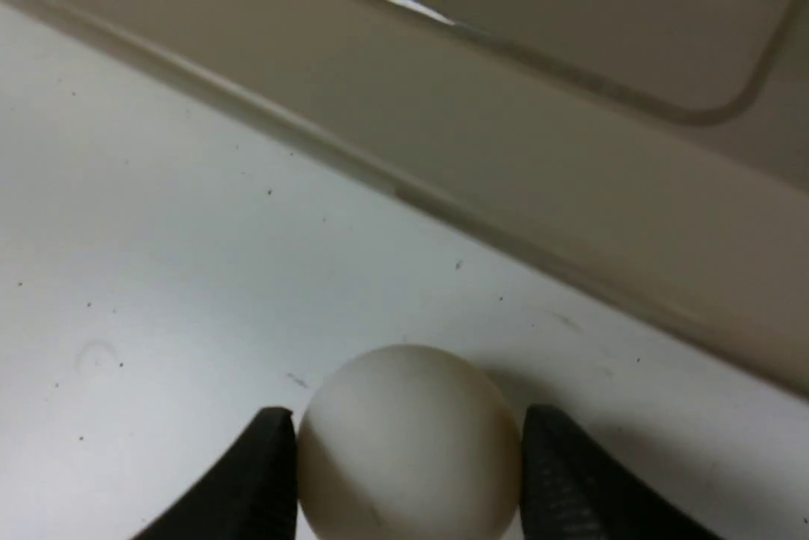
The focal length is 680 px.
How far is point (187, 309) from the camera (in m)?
0.157
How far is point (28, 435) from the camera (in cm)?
15.4
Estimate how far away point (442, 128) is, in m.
0.159
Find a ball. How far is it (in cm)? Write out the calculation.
Position in the image: (409, 440)
Edges: (299, 443), (518, 443)
Size in pixels = 518 − 299 = 219 px
Physical size ≈ 3.6 cm
Depth = focal length × physical size / size in pixels = 680 × 3.6 / 219 = 11.2 cm
